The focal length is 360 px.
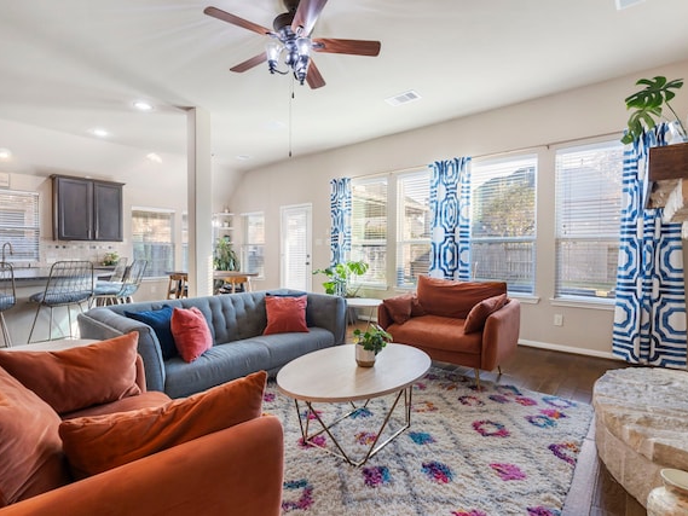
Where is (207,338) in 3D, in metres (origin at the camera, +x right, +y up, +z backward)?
(-1.03, -0.61, -2.65)

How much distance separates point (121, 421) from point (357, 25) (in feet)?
9.81

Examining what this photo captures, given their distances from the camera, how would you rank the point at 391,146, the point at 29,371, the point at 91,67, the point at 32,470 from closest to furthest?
the point at 32,470 → the point at 29,371 → the point at 91,67 → the point at 391,146

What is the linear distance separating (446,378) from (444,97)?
9.86 ft

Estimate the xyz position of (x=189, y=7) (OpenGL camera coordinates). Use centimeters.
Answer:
(-111, 180, -253)

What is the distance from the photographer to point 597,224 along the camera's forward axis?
152 inches

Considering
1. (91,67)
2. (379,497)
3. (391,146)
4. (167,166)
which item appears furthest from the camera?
(167,166)

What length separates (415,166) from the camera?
5111mm

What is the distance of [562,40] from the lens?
2.96 metres

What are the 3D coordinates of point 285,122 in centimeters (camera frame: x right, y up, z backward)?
(-79, 183, -480)

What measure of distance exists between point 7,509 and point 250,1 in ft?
9.52

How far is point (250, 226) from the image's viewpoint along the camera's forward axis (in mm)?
7728

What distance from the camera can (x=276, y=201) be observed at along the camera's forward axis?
699 cm

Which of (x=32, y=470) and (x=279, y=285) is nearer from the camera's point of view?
(x=32, y=470)

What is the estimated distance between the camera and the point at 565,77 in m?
3.60

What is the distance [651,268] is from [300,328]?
10.9ft

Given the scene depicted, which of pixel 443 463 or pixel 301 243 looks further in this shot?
pixel 301 243

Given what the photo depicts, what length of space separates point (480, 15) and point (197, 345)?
124 inches

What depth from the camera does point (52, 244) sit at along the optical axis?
5612 mm

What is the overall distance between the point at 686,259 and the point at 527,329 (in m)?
1.57

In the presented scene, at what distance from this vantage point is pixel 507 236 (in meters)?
4.41

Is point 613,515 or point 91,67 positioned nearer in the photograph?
point 613,515

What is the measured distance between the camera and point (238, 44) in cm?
301
